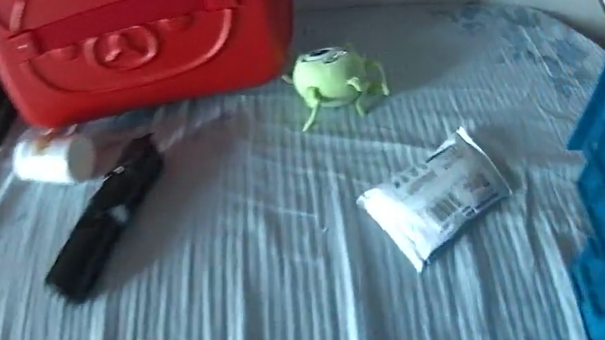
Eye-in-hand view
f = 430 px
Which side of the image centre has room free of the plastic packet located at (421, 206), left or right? left
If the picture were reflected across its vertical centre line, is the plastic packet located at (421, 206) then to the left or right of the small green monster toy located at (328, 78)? left
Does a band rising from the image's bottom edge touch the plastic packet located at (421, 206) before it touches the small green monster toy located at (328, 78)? yes
